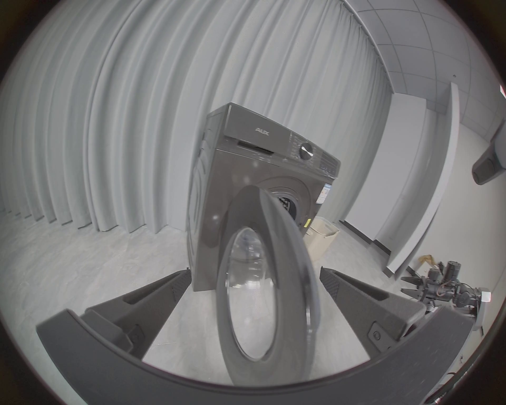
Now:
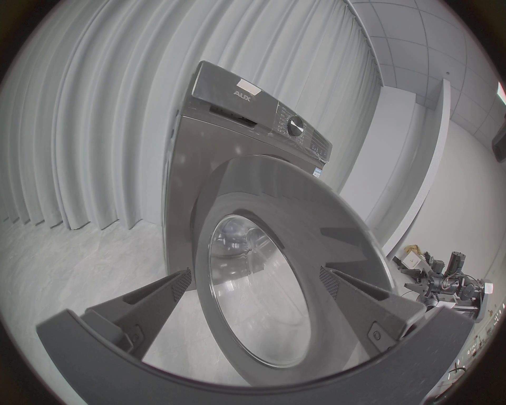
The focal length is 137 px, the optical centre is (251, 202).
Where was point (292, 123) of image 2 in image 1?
[303, 148]
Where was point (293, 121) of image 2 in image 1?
[304, 147]
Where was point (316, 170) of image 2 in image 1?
[326, 186]
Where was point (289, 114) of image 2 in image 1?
[300, 141]
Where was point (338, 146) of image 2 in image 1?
[351, 157]
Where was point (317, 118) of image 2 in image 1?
[330, 131]
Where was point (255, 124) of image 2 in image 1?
[272, 153]
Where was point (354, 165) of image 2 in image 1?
[368, 174]
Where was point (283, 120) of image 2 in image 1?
[295, 147]
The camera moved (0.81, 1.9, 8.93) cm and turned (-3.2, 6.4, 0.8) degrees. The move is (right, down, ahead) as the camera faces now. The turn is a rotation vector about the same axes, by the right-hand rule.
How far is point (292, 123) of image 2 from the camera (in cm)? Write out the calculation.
In image 1: (303, 148)
Lens distortion: too large to triangulate
Estimated depth ≈ 35.2 cm
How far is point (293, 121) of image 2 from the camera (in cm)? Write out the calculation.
In image 1: (304, 147)
Lens distortion: too large to triangulate
Estimated depth ≈ 34.9 cm
